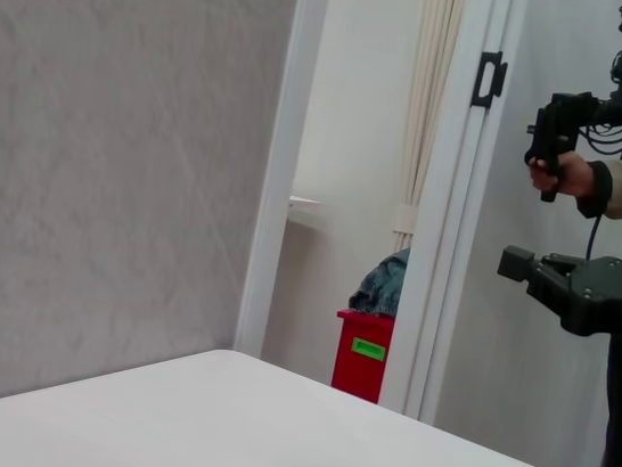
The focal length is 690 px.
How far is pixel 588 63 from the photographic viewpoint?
1648 millimetres

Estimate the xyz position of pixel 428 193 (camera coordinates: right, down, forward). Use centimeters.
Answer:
(26.1, -9.0, 153.1)

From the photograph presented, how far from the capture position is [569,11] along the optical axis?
158.2 cm

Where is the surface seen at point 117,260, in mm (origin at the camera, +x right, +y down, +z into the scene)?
(-189, 26, 685)

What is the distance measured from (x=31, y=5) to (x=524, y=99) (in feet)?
3.981

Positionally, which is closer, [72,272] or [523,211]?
[72,272]

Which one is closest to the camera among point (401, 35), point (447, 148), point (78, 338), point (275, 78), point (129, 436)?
point (129, 436)

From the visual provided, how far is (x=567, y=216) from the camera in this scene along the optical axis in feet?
5.461

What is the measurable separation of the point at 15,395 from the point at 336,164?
6.705 feet

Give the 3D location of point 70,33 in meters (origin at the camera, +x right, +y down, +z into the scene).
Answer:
(-0.195, -0.163, 0.572)

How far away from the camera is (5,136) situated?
54.1 centimetres

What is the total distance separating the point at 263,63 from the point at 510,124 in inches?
33.66

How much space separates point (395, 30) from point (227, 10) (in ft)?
6.114

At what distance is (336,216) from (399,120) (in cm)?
42.1

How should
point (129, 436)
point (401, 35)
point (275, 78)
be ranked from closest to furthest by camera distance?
1. point (129, 436)
2. point (275, 78)
3. point (401, 35)

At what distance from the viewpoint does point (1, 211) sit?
1.823ft

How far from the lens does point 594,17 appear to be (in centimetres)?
163.7

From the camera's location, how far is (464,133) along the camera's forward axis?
1.507m

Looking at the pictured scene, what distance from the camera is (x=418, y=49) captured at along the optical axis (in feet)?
7.665

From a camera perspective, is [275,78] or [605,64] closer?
[275,78]

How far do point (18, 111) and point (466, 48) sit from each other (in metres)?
1.176

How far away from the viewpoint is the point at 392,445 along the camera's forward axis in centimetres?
66.7

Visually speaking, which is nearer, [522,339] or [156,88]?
[156,88]
